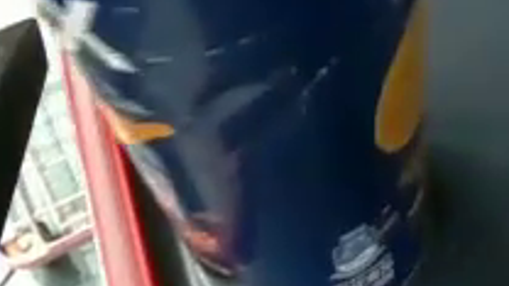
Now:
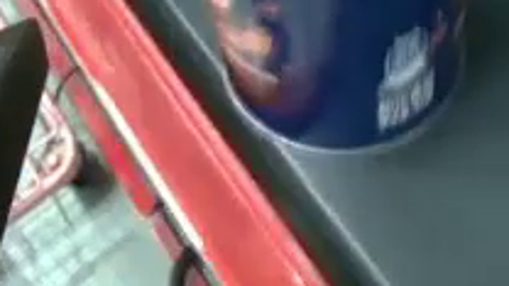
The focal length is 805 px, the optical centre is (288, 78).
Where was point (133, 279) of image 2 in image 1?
out of view
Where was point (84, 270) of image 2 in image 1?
out of view
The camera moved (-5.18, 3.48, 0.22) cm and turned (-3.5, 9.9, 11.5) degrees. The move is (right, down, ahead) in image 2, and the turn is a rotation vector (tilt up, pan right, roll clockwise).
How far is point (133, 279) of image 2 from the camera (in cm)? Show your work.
Match in image 1: out of view, so can't triangulate
Depth: about 114.4 cm
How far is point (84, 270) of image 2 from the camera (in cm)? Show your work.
Match in image 1: out of view, so can't triangulate
Depth: about 116.4 cm
